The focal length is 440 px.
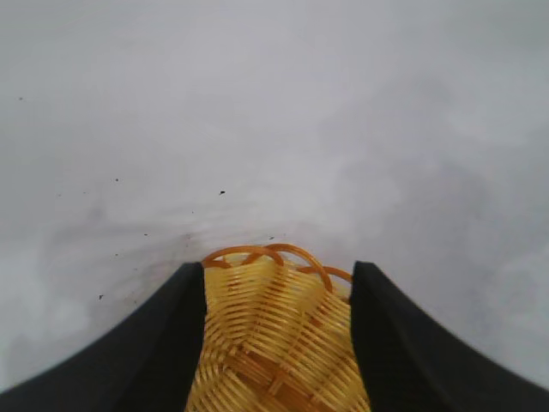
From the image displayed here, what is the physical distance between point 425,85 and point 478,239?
0.111 m

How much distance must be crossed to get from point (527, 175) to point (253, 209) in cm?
18.8

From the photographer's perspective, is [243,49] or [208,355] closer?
[208,355]

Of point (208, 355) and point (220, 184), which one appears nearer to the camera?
point (208, 355)

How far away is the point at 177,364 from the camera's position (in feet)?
0.312

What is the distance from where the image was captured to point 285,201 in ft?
0.914

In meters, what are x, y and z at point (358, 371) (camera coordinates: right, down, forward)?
(0.039, 0.088, 0.223)

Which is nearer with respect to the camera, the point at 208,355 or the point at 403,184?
the point at 208,355

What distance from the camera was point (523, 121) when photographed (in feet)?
1.035

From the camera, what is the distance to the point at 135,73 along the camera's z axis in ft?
0.934

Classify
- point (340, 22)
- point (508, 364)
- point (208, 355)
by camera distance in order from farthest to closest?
point (340, 22) > point (508, 364) > point (208, 355)

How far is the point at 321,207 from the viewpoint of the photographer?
281 mm

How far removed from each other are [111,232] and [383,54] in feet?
0.711

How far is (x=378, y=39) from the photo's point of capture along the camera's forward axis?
0.317 metres

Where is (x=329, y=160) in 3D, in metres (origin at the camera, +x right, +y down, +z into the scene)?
(0.033, -0.023, 0.289)

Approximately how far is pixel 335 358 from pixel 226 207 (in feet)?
0.354

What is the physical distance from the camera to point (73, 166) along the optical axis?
0.265 m

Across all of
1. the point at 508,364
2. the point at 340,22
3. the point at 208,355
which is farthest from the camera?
the point at 340,22

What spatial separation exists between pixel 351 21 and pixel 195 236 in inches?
7.35

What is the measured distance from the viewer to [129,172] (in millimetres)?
269

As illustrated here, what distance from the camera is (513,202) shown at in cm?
29.6

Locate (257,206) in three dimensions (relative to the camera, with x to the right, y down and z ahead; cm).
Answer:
(-1.4, 0.7, 27.6)

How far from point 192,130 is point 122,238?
78 mm
